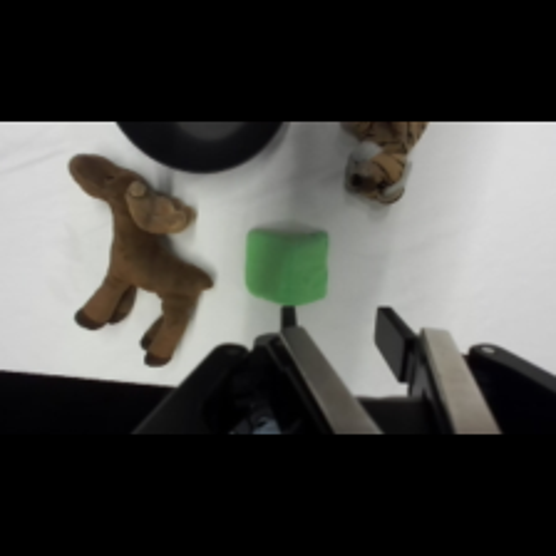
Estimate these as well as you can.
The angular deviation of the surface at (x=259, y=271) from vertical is 59 degrees.
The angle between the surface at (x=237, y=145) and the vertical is 34 degrees.
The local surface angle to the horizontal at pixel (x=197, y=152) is 58 degrees.
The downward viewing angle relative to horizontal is 76 degrees.
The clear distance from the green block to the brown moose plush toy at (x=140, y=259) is 4 cm.
